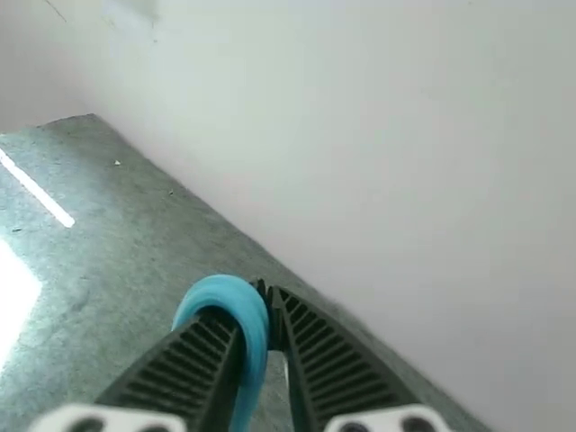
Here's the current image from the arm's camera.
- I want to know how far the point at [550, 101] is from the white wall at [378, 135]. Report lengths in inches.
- They're about 5.8 in apart.
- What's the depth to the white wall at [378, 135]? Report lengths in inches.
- I'd estimate 15.9 in.
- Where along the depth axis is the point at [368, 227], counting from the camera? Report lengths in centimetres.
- The depth is 45.5 cm.
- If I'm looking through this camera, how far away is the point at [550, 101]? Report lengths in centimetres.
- Depth: 31.3 cm.
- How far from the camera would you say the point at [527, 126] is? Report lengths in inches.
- The camera is 12.9 in from the point at [527, 126].
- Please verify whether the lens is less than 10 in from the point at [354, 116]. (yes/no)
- No.
